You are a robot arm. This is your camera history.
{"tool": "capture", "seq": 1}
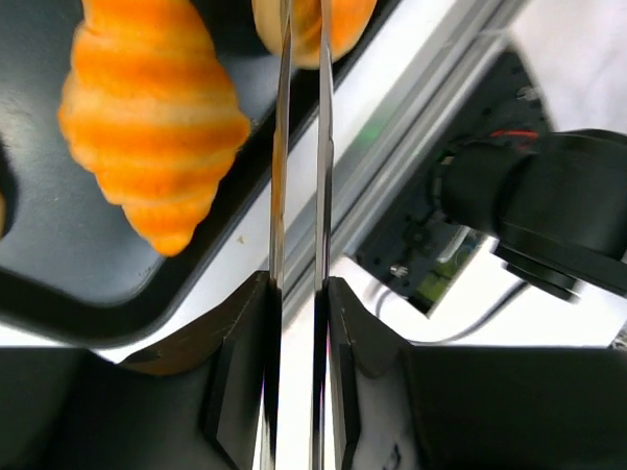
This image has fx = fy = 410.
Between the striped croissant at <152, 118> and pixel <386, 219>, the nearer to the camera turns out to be the striped croissant at <152, 118>.
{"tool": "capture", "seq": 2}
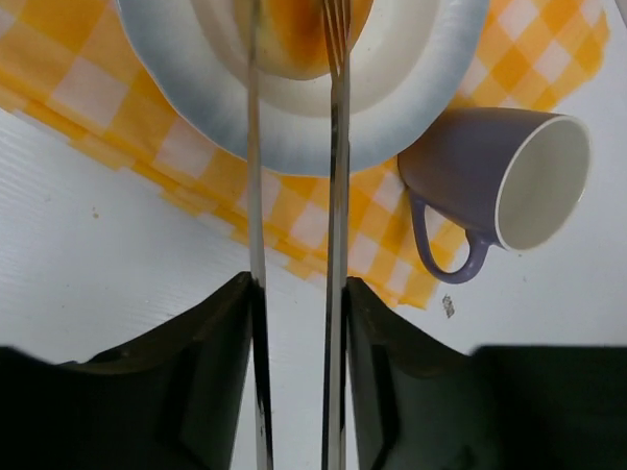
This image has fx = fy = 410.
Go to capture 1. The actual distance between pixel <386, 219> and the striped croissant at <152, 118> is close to 0.185 metres.
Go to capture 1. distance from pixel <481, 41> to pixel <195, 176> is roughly 0.243 metres
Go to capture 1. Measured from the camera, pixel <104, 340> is 0.220 metres away.
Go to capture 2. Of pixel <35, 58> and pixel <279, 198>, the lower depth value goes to pixel <35, 58>.
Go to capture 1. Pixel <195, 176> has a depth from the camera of 0.192 metres.
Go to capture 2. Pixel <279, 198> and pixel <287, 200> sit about 0.006 metres from each other.
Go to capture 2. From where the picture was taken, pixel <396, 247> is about 0.323 metres away.
